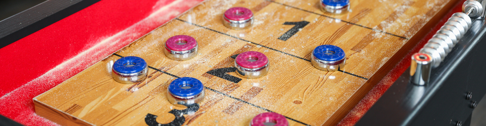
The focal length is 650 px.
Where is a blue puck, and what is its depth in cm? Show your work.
Location: (185, 87)
Opposite edges: (167, 87), (203, 86)
Size in the image = √((203 - 167)² + (87 - 86)²) = 36 px
Real size ≈ 5.7 cm
Distance = focal length × real size / size in the image = 650 × 5.7 / 36 = 102.9 cm
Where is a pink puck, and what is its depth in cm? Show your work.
Location: (252, 60)
Opposite edges: (235, 59), (268, 60)
Size in the image = √((268 - 235)² + (60 - 59)²) = 33 px
Real size ≈ 5.7 cm
Distance = focal length × real size / size in the image = 650 × 5.7 / 33 = 112.3 cm
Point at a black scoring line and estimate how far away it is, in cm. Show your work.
Location: (261, 45)
Opposite edges: (175, 18), (366, 79)
Size in the image = √((366 - 175)² + (79 - 18)²) = 201 px
Real size ≈ 36.3 cm
Distance = focal length × real size / size in the image = 650 × 36.3 / 201 = 117.4 cm
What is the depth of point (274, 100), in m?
1.054
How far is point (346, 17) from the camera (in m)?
1.329
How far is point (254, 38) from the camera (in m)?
1.243
